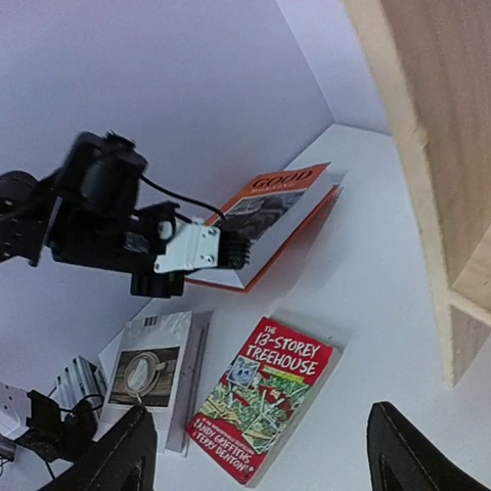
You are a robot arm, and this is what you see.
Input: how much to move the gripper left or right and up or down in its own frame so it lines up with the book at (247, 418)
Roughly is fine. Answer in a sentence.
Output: Move 18 millimeters to the left and 278 millimeters down.
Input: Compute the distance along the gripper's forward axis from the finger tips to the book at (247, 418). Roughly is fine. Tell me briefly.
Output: Around 201 millimeters forward.
